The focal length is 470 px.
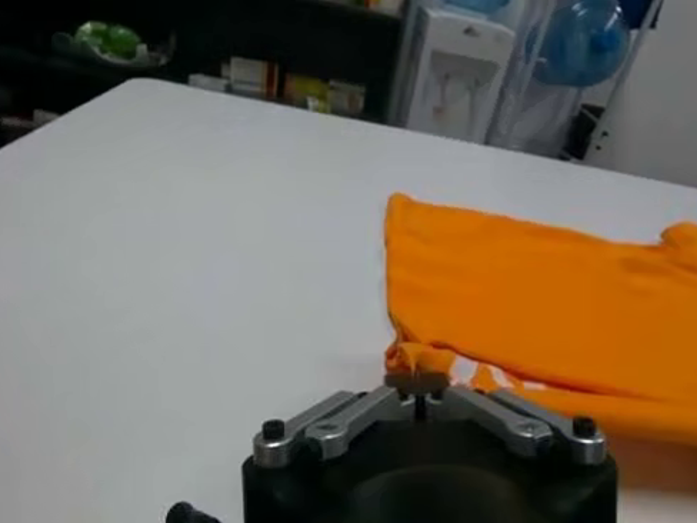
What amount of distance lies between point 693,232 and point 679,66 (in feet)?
6.032

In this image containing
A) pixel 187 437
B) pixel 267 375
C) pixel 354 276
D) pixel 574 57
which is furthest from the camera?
pixel 574 57

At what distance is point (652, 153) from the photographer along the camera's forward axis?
6.677ft

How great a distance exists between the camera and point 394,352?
0.953ft

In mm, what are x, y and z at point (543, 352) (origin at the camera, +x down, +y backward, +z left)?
(64, -317, -137)

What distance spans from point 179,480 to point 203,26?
1.947 meters

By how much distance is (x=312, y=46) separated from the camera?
184.5cm

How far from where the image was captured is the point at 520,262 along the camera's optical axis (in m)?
0.419

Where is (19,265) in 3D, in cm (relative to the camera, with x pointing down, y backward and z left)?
(0.2, -32.1, 21.2)

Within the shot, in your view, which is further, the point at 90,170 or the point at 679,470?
the point at 90,170

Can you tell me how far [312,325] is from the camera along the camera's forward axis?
0.315 metres

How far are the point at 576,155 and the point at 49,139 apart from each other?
1.859m

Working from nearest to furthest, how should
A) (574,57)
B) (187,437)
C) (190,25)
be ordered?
(187,437) → (574,57) → (190,25)

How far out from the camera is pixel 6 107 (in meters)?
1.940

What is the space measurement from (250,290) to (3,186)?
0.226 m

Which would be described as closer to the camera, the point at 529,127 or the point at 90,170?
the point at 90,170

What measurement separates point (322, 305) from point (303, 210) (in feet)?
0.436

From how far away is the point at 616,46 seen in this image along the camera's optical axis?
4.595 feet

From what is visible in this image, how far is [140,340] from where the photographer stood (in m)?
0.283

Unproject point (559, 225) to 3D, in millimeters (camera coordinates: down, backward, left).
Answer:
(-41, -506, -236)

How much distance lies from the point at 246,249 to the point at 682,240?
46.5 centimetres

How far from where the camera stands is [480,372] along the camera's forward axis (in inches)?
11.50

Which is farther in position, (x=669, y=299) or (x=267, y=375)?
(x=669, y=299)
